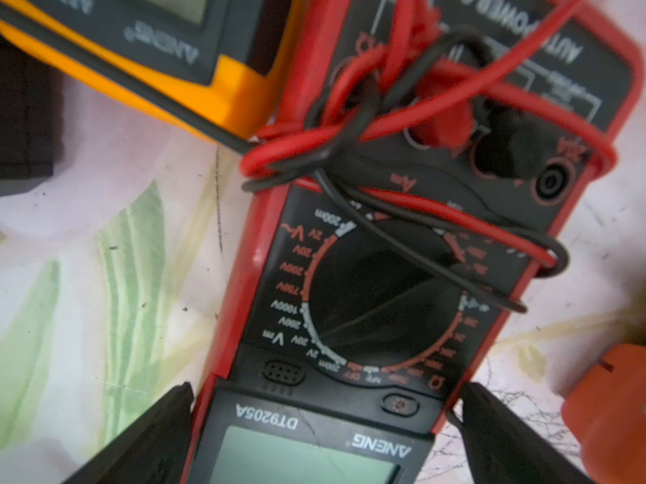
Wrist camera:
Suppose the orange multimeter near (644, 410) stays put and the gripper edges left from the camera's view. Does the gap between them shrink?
no

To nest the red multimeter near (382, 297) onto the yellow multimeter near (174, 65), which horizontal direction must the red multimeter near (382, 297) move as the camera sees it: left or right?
left

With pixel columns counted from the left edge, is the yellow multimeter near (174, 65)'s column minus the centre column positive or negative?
negative

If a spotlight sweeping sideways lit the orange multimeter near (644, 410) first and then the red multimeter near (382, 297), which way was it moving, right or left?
left

